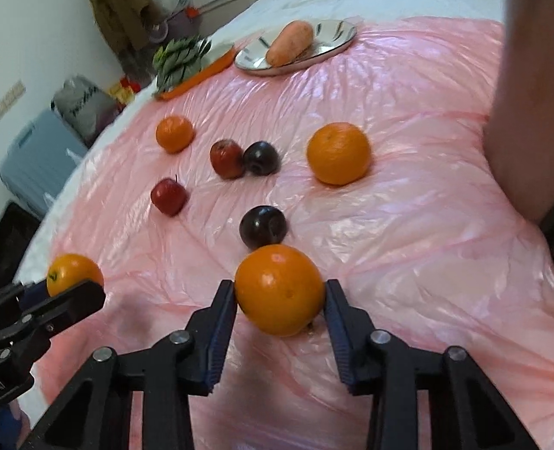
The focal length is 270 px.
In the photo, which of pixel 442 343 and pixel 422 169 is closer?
pixel 442 343

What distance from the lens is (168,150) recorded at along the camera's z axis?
273mm

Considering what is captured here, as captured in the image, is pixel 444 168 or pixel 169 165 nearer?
pixel 444 168

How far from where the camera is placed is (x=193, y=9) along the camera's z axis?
1.512 m

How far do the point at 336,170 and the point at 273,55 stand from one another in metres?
0.211

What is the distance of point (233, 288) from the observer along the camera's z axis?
0.114 metres

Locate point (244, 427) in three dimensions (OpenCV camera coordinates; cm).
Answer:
(-1.5, 9.7, 9.9)

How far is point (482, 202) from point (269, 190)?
150 mm

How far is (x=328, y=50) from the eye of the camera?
0.293 metres

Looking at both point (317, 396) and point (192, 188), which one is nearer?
point (317, 396)

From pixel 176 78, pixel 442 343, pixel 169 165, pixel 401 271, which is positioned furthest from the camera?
pixel 176 78

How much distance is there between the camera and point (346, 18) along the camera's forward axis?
1.155 feet

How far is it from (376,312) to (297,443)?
7.2 cm

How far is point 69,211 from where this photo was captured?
0.315m

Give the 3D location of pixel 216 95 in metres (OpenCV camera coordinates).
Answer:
(-0.082, -0.173, 0.322)

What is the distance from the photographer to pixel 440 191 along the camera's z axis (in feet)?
0.458

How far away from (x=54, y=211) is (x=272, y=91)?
0.446 metres

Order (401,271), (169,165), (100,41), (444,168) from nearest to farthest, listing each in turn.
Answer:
1. (401,271)
2. (444,168)
3. (169,165)
4. (100,41)

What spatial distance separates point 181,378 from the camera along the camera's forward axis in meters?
0.065

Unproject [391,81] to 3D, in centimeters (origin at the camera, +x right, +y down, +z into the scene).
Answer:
(10.8, -13.4, 20.8)

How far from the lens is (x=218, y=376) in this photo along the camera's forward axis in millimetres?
75

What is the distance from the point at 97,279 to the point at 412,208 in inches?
7.33

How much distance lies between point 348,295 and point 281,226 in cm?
5.9
